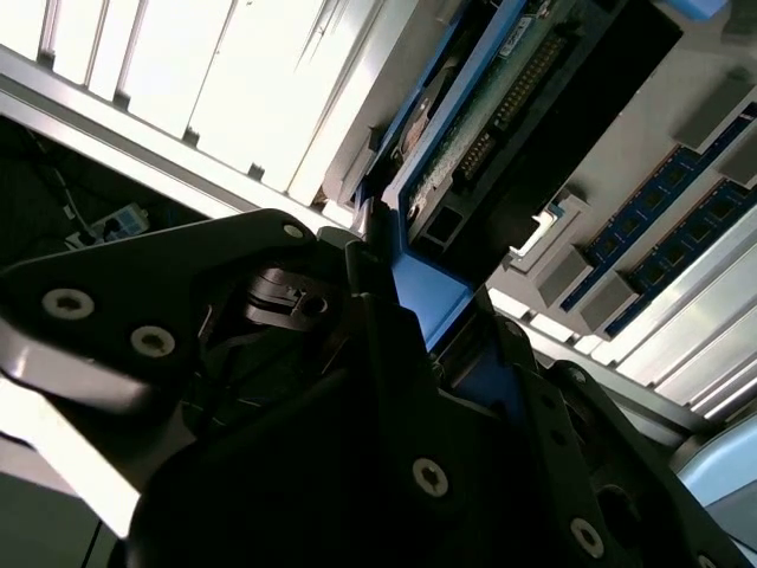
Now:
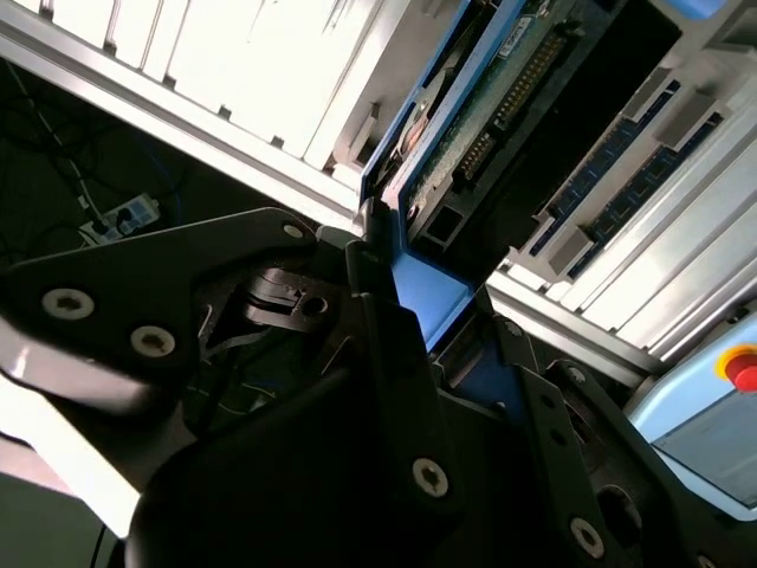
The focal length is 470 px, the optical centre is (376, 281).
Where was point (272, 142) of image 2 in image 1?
[250, 173]
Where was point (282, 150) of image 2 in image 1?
[261, 183]
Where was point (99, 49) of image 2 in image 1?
[33, 61]
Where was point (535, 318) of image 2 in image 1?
hidden
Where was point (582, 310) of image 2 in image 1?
[616, 364]
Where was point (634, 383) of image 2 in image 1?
[674, 443]
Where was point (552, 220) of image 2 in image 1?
[589, 270]
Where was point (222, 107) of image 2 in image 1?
[188, 130]
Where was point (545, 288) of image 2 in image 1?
[574, 339]
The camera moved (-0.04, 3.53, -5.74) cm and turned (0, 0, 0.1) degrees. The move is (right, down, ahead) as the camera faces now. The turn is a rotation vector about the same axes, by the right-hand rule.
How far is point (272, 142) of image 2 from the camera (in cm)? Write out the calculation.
In image 1: (250, 173)
Lens distortion: small
Corrected for the turn = (250, 173) rotated by (0, 0, -0.1) degrees = (250, 173)
Parallax in y = 173 - 142 = 31 px
Pixels from centre = 173 - 281 = -108 px
Depth = (focal length * move down - pixels from centre * move ahead) / parallax = (470 * 3.53 - (-108) * (-5.74)) / 31 = (1659.1 - 619.92) / 31 = 1039.18 / 31 = 33.5 cm
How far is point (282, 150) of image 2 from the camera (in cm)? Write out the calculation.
In image 1: (261, 183)
Lens distortion: small
Corrected for the turn = (261, 183) rotated by (0, 0, -0.1) degrees = (261, 183)
Parallax in y = 183 - 150 = 33 px
Pixels from centre = 183 - 281 = -98 px
Depth = (focal length * move down - pixels from centre * move ahead) / parallax = (470 * 3.53 - (-98) * (-5.74)) / 33 = (1659.1 - 562.52) / 33 = 1096.58 / 33 = 33.2 cm
